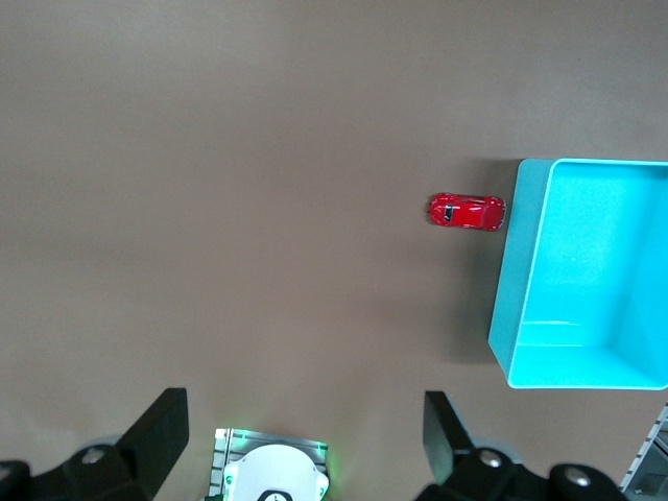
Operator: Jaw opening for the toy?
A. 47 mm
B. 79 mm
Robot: A
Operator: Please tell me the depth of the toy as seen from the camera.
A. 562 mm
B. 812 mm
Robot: A
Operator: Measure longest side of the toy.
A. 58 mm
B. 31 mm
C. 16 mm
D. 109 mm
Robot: D
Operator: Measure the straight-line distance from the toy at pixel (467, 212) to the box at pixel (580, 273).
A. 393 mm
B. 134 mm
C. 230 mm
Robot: C
